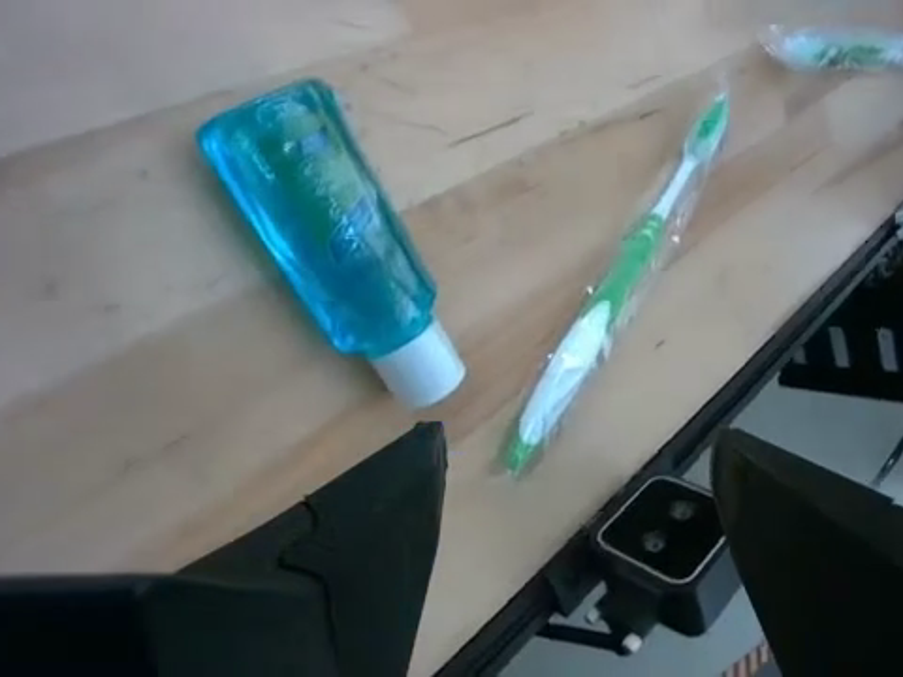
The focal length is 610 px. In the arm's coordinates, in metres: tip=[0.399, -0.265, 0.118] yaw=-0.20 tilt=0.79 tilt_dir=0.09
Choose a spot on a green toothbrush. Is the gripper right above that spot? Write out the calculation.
Green toothbrush: pixel (614, 292)
Spot straight below the gripper: (335, 378)
Error right in the picture ≈ 0.106 m
Error up in the picture ≈ 0.021 m
Picture right, in the arm's axes = (cos(yaw), sin(yaw)) = (cos(-0.20), sin(-0.20)) = (0.980, -0.199)
Picture up, in the arm's axes = (-sin(yaw), cos(yaw)) = (0.199, 0.980)
Move = error right × picture right + error up × picture up = 0.106 × (0.980, -0.199) + 0.021 × (0.199, 0.980) = (0.108, -0.001) m
Goal = tip + move = (0.399, -0.265) + (0.108, -0.001) = (0.507, -0.266) m
Length of the move = √(0.108² + (-0.001)²) = 0.108 m
Lined up (within 0.02 m)? 0.108 ≥ 0.02, so no
